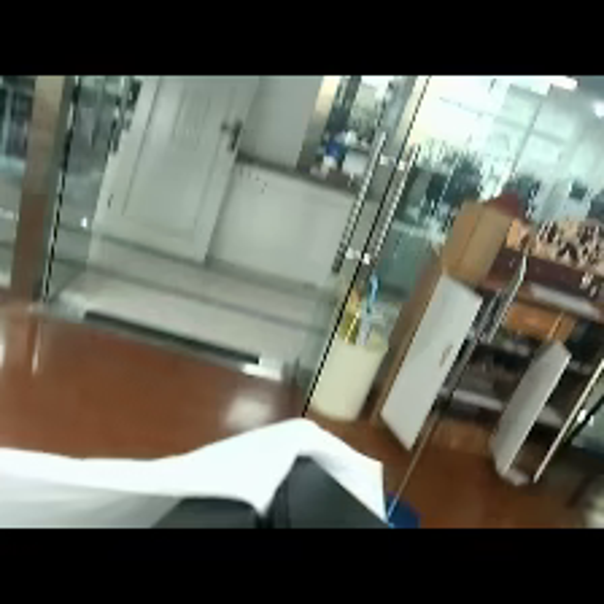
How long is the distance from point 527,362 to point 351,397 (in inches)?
37.80

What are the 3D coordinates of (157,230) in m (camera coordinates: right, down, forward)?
(-0.428, -0.436, 2.542)

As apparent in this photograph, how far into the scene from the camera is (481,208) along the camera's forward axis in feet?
8.477

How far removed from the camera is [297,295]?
271.8cm

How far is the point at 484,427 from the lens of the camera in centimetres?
312.8

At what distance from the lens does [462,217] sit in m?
2.602

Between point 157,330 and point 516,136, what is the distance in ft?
5.517

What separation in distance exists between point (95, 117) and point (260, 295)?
38.25 inches

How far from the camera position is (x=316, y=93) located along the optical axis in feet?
7.637

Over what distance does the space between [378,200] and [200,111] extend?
2.590 ft

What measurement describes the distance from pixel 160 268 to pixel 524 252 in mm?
1575

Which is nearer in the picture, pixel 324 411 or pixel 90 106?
pixel 90 106

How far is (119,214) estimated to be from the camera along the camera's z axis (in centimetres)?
249.6

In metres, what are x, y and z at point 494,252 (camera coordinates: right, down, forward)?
(1.009, -0.366, 2.684)

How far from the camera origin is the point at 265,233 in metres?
2.581

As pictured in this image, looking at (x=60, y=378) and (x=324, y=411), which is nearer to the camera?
(x=60, y=378)

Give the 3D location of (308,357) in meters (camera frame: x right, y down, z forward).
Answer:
(0.216, 0.096, 2.856)

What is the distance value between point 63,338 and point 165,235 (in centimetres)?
58.7

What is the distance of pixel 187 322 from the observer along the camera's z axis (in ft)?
9.004

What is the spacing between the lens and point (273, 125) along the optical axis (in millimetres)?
2372
